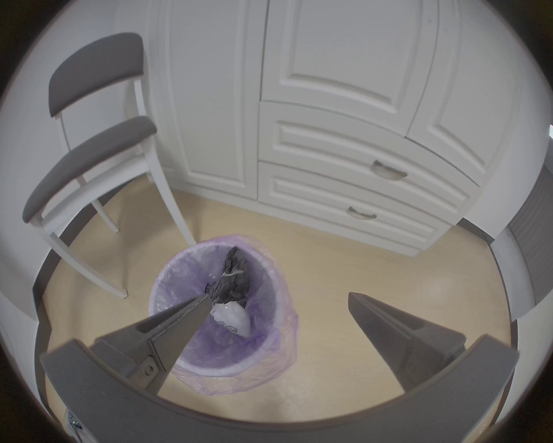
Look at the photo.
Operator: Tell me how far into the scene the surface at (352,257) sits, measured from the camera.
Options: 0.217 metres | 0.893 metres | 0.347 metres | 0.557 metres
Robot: 0.557 metres
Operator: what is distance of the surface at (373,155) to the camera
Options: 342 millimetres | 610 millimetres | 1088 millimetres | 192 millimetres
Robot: 342 millimetres
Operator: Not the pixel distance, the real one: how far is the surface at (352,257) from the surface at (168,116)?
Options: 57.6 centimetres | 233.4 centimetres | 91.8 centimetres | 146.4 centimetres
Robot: 91.8 centimetres
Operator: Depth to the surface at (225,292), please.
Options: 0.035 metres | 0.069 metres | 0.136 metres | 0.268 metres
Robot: 0.268 metres
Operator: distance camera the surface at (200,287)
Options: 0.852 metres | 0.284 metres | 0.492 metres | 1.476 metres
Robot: 0.284 metres
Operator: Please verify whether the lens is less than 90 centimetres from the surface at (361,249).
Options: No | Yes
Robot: Yes
